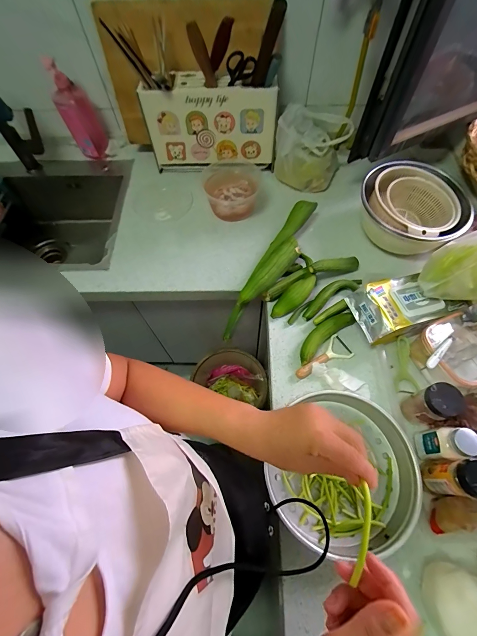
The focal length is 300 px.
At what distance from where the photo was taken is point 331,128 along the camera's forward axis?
928 millimetres

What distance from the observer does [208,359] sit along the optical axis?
1.185 metres

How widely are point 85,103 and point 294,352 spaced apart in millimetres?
899

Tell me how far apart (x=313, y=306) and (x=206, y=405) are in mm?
429

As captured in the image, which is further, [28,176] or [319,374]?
[28,176]

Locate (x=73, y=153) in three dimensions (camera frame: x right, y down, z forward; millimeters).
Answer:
(-542, -539, 972)

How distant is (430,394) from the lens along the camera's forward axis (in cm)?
51.5

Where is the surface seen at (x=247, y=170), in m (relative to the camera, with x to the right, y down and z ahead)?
(0.027, -0.451, 0.905)

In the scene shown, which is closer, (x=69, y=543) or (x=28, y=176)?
(x=69, y=543)

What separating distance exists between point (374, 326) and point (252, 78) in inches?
25.63

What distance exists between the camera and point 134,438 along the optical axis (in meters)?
0.265

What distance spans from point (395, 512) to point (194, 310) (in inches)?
26.40

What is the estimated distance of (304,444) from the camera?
280 mm

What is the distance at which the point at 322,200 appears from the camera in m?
0.884

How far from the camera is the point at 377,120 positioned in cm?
68.1

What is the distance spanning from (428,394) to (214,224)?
0.653 m

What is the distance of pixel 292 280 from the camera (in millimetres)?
715

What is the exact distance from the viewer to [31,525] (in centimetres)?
16.8

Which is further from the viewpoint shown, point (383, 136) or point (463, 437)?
point (383, 136)

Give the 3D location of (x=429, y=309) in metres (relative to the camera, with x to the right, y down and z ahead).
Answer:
(0.394, -0.017, 0.612)

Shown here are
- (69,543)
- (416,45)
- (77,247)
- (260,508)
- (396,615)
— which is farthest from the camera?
(77,247)

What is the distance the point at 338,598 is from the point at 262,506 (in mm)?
211

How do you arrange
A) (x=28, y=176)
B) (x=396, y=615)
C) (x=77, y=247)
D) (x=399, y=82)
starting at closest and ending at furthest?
(x=396, y=615) → (x=399, y=82) → (x=28, y=176) → (x=77, y=247)
